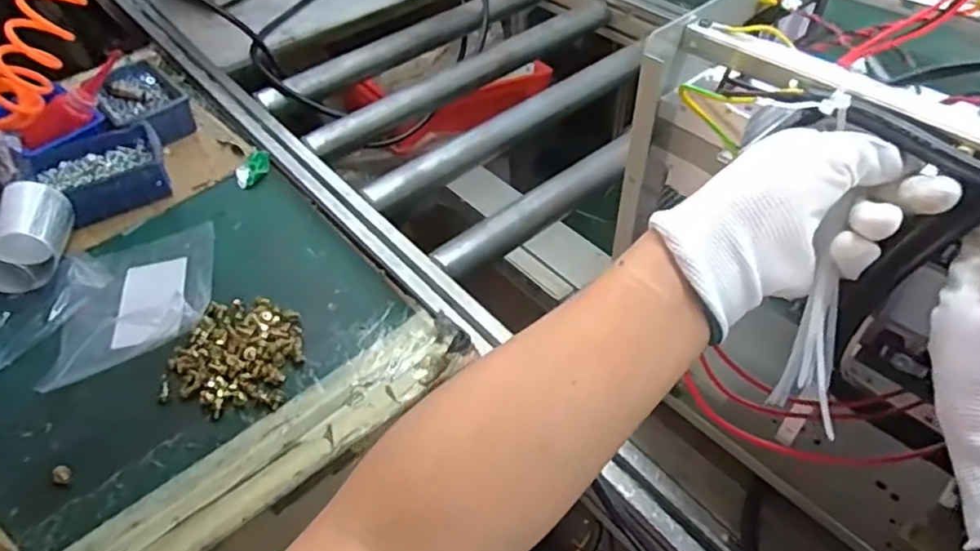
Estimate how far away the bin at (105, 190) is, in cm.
72.1
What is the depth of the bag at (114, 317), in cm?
61.4
